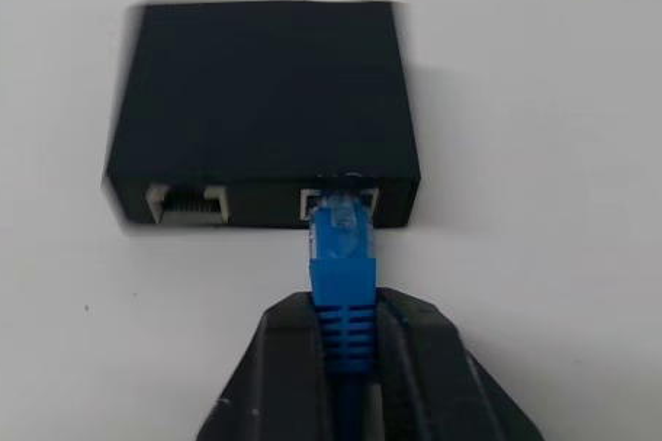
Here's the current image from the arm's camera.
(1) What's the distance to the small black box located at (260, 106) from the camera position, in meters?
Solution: about 0.100 m
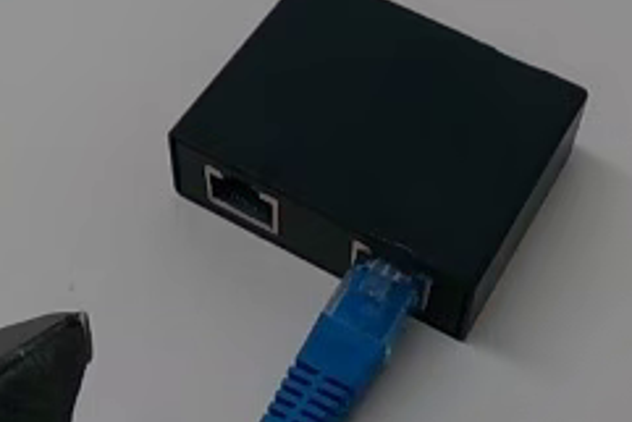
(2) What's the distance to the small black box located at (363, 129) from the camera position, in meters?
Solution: about 0.163 m
